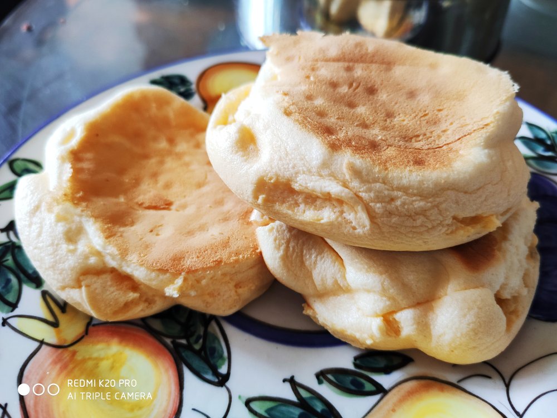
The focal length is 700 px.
<question>How long is the souffle pancake @ (371,141) in reality?</question>
<answer>about 9.2 cm</answer>
